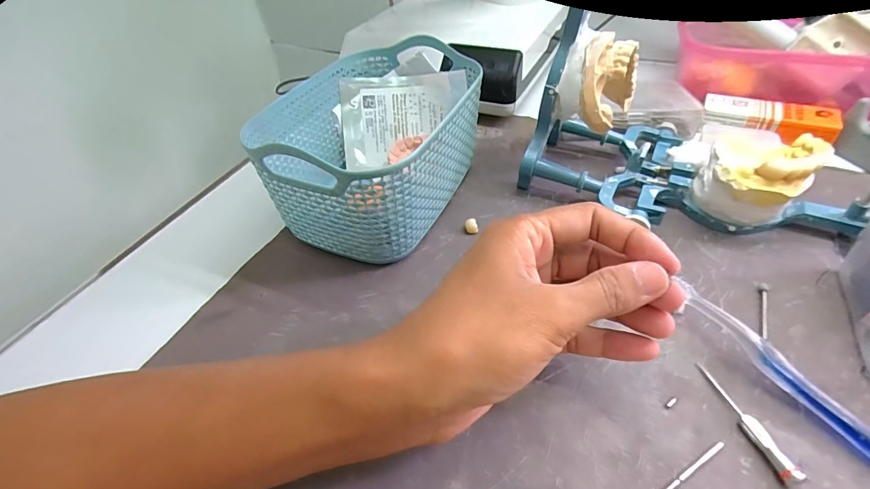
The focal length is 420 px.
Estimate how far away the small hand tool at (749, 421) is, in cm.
19.9
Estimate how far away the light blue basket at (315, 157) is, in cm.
30.9
